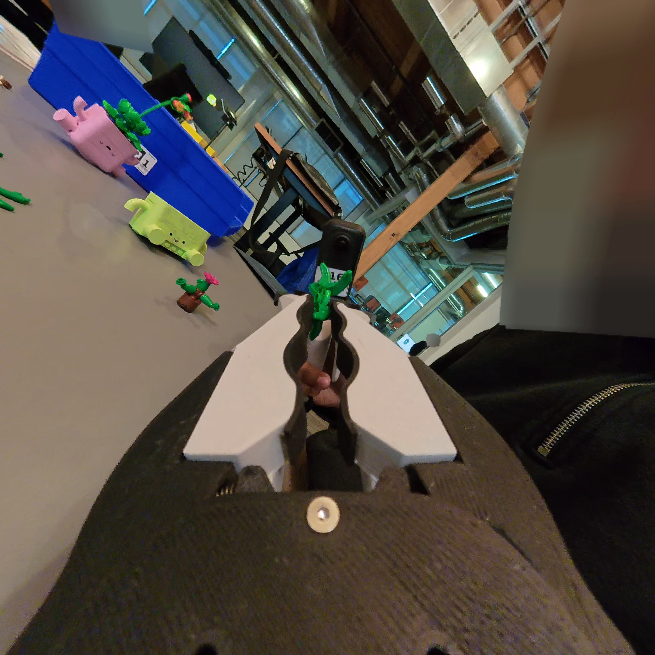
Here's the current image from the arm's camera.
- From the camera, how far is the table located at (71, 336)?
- The camera is 0.135 metres from the table located at (71, 336).
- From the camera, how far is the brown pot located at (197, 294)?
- The camera is 0.241 metres from the brown pot located at (197, 294).
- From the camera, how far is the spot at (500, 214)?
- The camera is 3.137 metres from the spot at (500, 214).
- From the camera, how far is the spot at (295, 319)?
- The camera is 0.113 metres from the spot at (295, 319).
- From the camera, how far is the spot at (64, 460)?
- The camera is 0.098 metres from the spot at (64, 460).
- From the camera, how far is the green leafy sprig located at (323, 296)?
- The camera is 0.138 metres from the green leafy sprig located at (323, 296).
